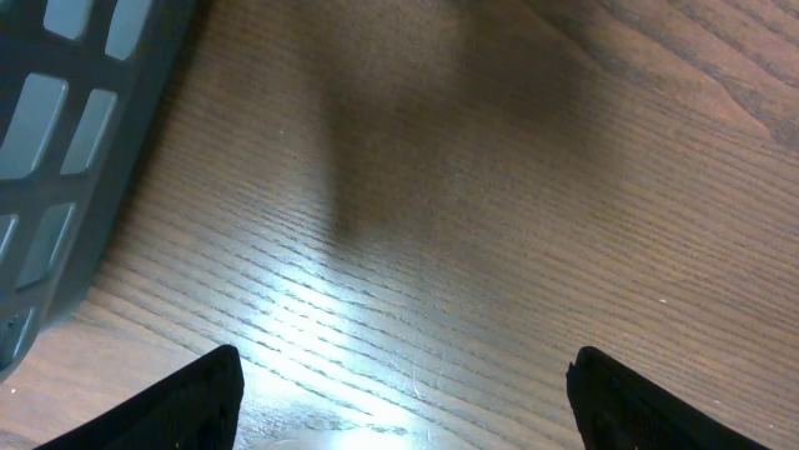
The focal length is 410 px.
The horizontal and vertical correction to target the grey basket at column 88, row 49 is 0.087 meters left and 0.067 meters up.
The distance from the camera to the grey basket at column 88, row 49 comes out to 0.112 meters.
